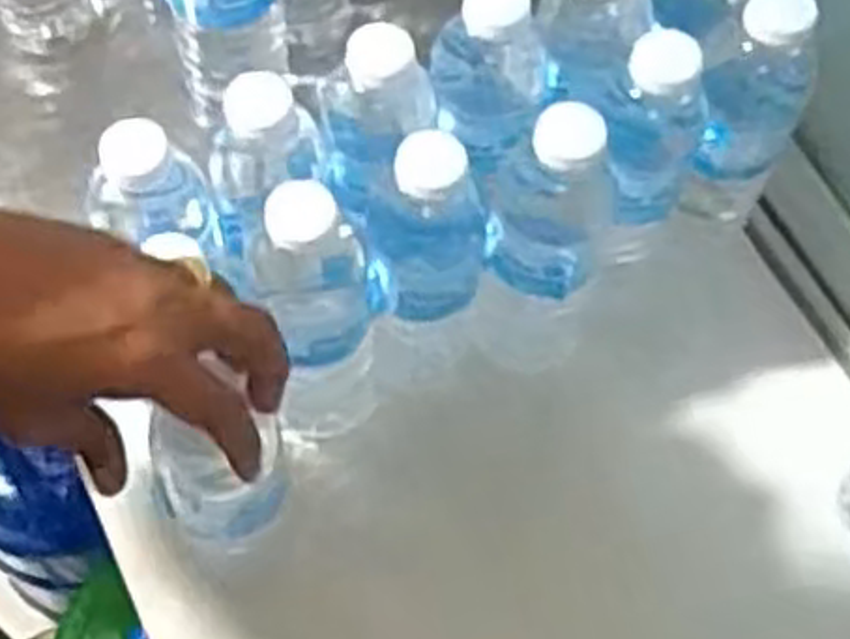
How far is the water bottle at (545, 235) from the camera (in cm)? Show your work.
Edge pixels: (563, 100), (533, 372)
True size ≈ 14.1 cm
Size in the image = √((563 - 533)² + (372 - 100)²) = 274 px
Focal length ≈ 1310 px
Distance = focal length × true size / size in the image = 1310 × 14.1 / 274 = 67.4 cm
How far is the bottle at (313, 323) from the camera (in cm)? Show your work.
Edge pixels: (287, 181), (349, 430)
True size ≈ 12.8 cm
Size in the image = √((349 - 287)² + (430 - 181)²) = 257 px
Distance = focal length × true size / size in the image = 1310 × 12.8 / 257 = 65.2 cm
